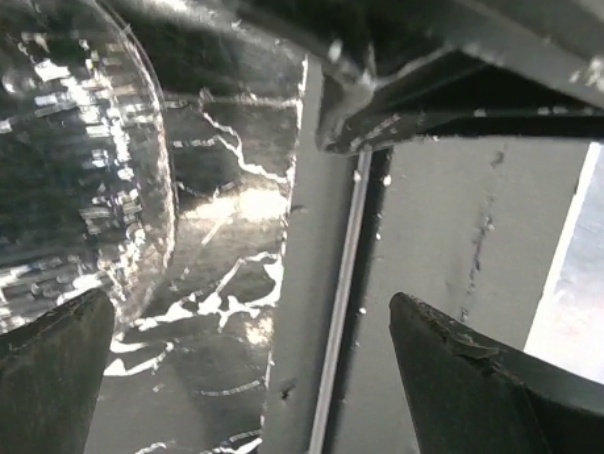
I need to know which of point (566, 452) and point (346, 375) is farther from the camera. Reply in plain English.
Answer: That would be point (346, 375).
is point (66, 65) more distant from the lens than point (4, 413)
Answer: yes
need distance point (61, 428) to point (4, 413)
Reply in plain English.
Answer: My estimate is 2.8 cm.
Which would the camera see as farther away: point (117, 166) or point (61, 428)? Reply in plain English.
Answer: It's point (117, 166).
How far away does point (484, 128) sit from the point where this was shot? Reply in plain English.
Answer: 11.9 cm from the camera.
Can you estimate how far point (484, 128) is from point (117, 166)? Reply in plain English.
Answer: Close to 11.3 cm.
